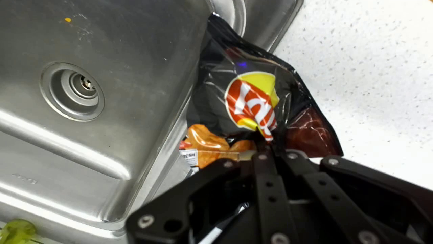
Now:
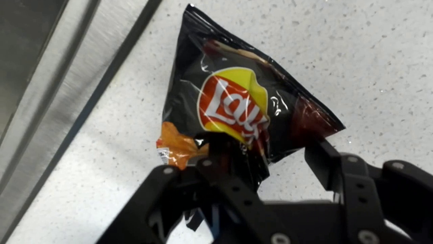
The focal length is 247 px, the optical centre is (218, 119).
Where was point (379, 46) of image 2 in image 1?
[415, 74]
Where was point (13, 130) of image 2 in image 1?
[158, 161]
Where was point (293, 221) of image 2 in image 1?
on the gripper
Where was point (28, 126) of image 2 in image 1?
[169, 157]
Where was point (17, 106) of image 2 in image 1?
[161, 146]
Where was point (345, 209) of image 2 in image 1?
on the gripper
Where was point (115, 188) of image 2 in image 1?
hidden
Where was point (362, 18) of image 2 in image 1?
[401, 59]
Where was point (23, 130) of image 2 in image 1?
[166, 160]
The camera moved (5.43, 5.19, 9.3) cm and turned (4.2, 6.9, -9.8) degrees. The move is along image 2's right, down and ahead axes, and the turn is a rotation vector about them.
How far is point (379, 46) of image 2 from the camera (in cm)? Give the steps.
Same point in image 1: (415, 74)
Lens distortion: small
Corrected for the turn = (415, 74) rotated by (-4.2, -6.9, 9.8) degrees = (372, 124)
Parallax in y = 124 - 46 = 78 px
Pixels from centre = 124 - 119 = 5 px
Depth = (focal length * move down - pixels from centre * move ahead) / parallax = (247 * 5.19 - 5 * 9.3) / 78 = (1281.93 - 46.5) / 78 = 1235.43 / 78 = 15.8 cm
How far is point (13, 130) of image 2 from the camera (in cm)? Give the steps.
Same point in image 1: (158, 161)
Lens distortion: small
Corrected for the turn = (158, 161) rotated by (-4.2, -6.9, 9.8) degrees = (116, 168)
Parallax in x = 116 - 13 = 103 px
Pixels from centre = 116 - 218 = -102 px
Depth = (focal length * move right - pixels from centre * move ahead) / parallax = (247 * 5.43 - (-102) * 9.3) / 103 = (1341.21 - (-948.6)) / 103 = 2289.81 / 103 = 22.2 cm
